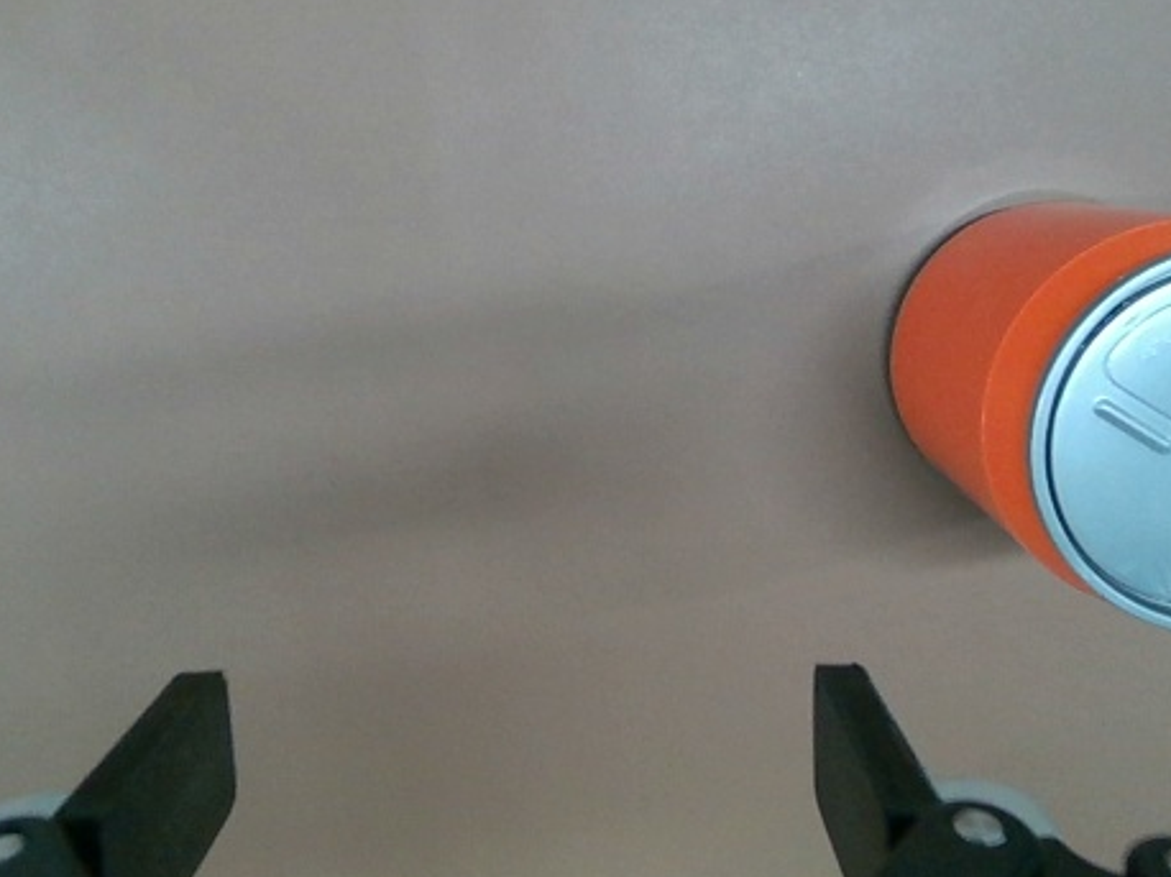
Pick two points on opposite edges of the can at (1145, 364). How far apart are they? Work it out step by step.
Real size ≈ 17.5 cm
Edges: (1145, 210), (1145, 620)
Size in the image = 620 − 210 = 410 px
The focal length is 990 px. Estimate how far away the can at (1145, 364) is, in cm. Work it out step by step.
Depth = focal length × real size / size in the image = 990 × 17.5 / 410 = 42.3 cm
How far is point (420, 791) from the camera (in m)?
0.668
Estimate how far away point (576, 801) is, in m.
0.662
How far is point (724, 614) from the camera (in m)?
0.636
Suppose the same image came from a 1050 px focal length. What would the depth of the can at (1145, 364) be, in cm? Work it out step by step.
Depth = focal length × real size / size in the image = 1050 × 17.5 / 410 = 44.8 cm
